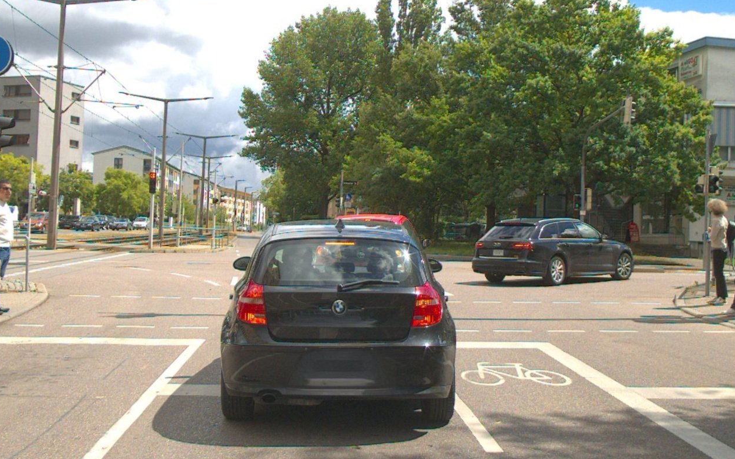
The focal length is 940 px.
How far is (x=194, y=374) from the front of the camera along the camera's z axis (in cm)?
873

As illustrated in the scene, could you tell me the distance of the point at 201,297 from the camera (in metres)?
16.2

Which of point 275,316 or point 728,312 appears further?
point 728,312

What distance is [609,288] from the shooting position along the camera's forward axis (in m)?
19.8

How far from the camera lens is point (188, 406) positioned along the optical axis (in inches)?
287

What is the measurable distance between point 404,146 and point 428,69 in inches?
178

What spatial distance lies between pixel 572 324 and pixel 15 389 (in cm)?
777

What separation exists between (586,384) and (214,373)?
340 cm

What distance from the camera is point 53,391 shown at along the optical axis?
306 inches

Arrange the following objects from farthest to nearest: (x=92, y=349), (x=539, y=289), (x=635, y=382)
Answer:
(x=539, y=289), (x=92, y=349), (x=635, y=382)

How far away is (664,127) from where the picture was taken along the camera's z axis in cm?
4100

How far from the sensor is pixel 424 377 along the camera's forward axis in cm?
624

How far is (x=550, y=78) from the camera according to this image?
42423 mm

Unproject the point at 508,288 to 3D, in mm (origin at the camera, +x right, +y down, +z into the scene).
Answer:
(2869, 1156, 19289)

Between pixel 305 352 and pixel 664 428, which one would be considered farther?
pixel 664 428

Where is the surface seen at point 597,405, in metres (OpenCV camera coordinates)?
(1.84, 1.34, 7.61)

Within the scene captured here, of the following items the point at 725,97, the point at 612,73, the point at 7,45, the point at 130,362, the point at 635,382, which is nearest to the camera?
the point at 635,382

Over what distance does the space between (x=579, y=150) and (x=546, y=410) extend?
35500 mm

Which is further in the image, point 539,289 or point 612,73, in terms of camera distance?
point 612,73

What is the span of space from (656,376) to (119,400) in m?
4.93

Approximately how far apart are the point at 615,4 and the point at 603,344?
38217mm

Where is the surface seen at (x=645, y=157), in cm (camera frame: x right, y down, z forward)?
(1207, -301, 4115)

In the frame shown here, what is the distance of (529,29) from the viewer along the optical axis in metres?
44.4
